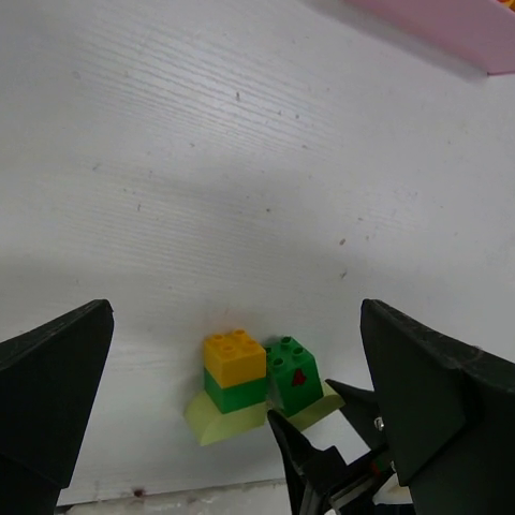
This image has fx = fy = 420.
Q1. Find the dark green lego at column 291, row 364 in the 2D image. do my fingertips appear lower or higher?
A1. higher

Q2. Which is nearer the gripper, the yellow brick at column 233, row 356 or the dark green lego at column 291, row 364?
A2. the yellow brick

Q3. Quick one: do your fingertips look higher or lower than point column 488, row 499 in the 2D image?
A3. higher

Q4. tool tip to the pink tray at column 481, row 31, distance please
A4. 25.4 centimeters

